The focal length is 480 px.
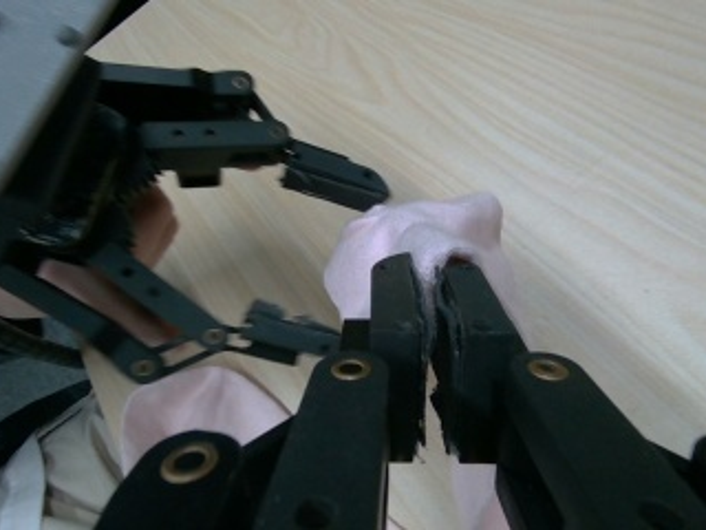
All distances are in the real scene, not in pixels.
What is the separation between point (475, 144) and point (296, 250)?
0.375 feet

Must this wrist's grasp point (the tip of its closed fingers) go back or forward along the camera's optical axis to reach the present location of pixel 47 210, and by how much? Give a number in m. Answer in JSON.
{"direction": "forward", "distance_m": 0.032}

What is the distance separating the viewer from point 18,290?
0.476ft

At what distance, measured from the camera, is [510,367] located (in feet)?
0.229

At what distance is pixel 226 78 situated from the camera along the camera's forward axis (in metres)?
0.177

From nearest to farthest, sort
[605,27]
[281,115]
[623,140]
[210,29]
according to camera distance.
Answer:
1. [623,140]
2. [605,27]
3. [281,115]
4. [210,29]

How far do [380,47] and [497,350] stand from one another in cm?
28.9

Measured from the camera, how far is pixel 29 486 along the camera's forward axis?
0.320 metres

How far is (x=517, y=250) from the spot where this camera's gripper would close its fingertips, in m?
0.129

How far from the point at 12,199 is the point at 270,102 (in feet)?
0.729

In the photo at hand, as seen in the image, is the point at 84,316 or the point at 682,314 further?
the point at 682,314

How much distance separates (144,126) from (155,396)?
14.6 centimetres

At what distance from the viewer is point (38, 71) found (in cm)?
12.1

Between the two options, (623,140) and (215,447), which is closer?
(215,447)

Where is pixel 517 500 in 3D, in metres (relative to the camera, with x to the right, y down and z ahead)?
(0.023, 0.033, 0.066)

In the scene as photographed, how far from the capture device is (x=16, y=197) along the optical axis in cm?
13.5

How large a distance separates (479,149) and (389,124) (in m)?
0.059

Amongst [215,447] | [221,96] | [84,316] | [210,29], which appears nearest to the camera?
[215,447]

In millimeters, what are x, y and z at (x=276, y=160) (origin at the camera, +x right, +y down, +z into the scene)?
(-28, -39, 178)

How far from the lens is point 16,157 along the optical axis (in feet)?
0.405

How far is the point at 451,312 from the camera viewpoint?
8.7 cm

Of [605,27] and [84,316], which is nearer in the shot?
[84,316]

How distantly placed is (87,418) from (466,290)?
1.093 feet

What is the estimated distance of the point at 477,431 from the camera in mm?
77

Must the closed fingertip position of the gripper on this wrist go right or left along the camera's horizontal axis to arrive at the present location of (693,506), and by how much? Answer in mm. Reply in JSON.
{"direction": "right", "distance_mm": 17}

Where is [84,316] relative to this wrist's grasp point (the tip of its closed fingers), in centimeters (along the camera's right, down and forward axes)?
(-9.6, 0.9, 3.7)

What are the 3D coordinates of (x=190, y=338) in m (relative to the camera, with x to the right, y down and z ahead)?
(-0.051, 0.024, 0.156)
